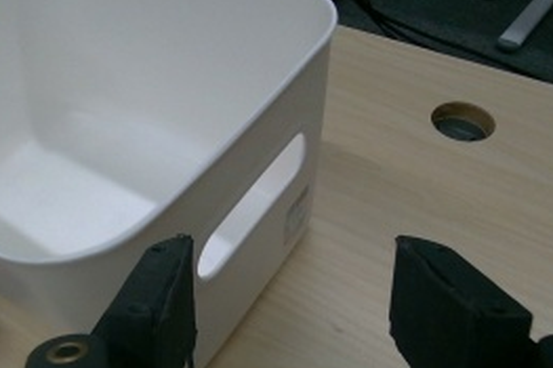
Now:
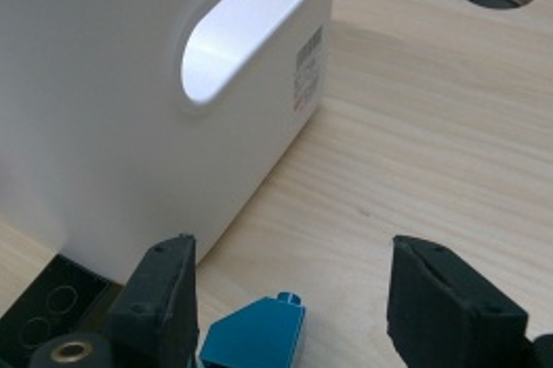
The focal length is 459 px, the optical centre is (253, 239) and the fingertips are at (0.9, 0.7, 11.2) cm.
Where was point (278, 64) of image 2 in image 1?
[272, 225]
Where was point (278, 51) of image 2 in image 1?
[272, 217]
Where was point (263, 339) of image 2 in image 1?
out of view
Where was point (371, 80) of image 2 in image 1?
[351, 204]
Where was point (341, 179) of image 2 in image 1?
[321, 297]
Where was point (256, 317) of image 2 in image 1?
out of view
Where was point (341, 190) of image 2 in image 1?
[321, 307]
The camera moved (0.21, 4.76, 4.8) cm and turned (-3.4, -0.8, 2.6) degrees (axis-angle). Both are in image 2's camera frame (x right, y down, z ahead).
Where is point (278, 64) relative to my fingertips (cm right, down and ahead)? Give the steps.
Same point in image 1: (272, 225)
Lens distortion: small
Corrected for the turn = (272, 225) rotated by (3.4, 0.8, -2.6) degrees = (277, 197)
Disparity in y = 197 - 64 = 133 px
Pixels from centre = 197 - 239 = -42 px
Depth = (focal length × move down - pixels from centre × move ahead) / disparity = (459 × 4.76 - (-42) × 4.8) / 133 = (2184.84 - (-201.6)) / 133 = 2386.44 / 133 = 17.9 cm
Right of the camera = (x - centre x) × depth / focal length = (278 - 253) × 17.9 / 459 = 1.0 cm
Down from the camera = (y - centre y) × depth / focal length = (64 - 239) × 17.9 / 459 = -6.8 cm
From the fingertips = (right, down, depth) - fingertips = (1.0, -6.8, 17.9) - (0.9, 0.7, 11.2) = (0.1, -7.5, 6.7) cm
Between the fingers? no
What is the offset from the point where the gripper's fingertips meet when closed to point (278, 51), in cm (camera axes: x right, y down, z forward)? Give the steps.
Same point in image 1: (272, 217)
Lens distortion: small
Corrected for the turn = (272, 217) rotated by (3.4, 0.8, -2.6) degrees = (277, 189)
Disparity in y = 189 - 51 = 138 px
Pixels from centre = 189 - 239 = -50 px
Depth = (focal length × move down - pixels from centre × move ahead) / disparity = (459 × 4.76 - (-50) × 4.8) / 138 = (2184.84 - (-240)) / 138 = 2424.84 / 138 = 17.6 cm
Right of the camera = (x - centre x) × depth / focal length = (278 - 253) × 17.6 / 459 = 1.0 cm
Down from the camera = (y - centre y) × depth / focal length = (51 - 239) × 17.6 / 459 = -7.2 cm
From the fingertips = (right, down, depth) - fingertips = (1.0, -7.2, 17.6) - (0.9, 0.7, 11.2) = (0.1, -7.9, 6.4) cm
Between the fingers? no
